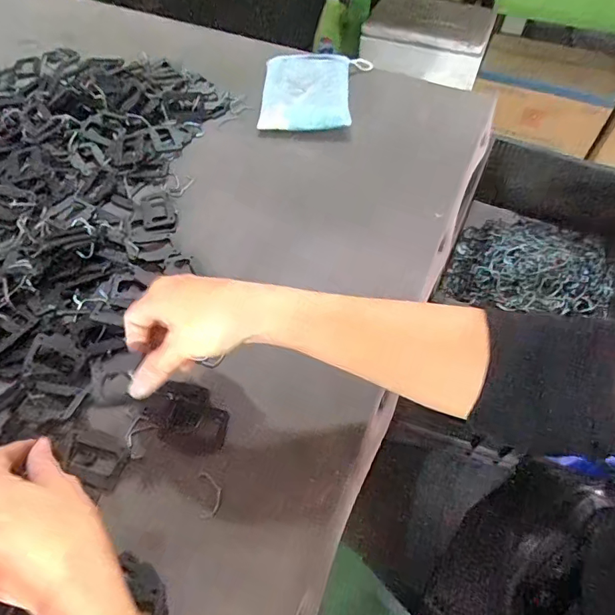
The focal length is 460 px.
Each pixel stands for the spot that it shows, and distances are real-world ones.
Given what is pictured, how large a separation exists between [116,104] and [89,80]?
7.5 centimetres

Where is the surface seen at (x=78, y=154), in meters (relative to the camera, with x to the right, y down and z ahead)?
(-0.276, -0.185, 0.551)

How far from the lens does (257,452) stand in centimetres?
36.2

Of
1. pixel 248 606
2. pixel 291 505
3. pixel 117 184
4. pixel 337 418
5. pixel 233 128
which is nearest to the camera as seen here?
pixel 248 606

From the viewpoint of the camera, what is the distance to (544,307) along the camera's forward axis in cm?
61.1

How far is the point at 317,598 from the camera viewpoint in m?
0.318

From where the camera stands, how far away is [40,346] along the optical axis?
15.43 inches

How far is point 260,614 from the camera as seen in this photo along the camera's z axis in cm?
30.7

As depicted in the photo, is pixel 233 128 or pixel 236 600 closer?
pixel 236 600

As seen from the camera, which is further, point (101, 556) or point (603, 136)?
point (603, 136)

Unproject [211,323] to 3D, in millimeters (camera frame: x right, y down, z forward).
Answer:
(-63, 10, 300)

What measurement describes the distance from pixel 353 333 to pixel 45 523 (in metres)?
0.214

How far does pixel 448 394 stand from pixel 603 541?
123mm

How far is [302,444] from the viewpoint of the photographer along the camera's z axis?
0.370 metres

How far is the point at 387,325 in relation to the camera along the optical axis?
30.4 centimetres

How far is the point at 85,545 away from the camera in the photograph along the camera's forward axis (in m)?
0.265

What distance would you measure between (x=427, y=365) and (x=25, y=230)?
416 mm

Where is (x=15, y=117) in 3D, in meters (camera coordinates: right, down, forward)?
(-0.369, -0.239, 0.576)

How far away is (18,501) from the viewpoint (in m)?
0.267

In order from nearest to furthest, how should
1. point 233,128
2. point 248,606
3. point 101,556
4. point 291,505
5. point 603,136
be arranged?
point 101,556
point 248,606
point 291,505
point 233,128
point 603,136

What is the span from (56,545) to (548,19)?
2.159m

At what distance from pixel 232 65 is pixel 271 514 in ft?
2.514

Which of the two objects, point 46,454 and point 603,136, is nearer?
point 46,454
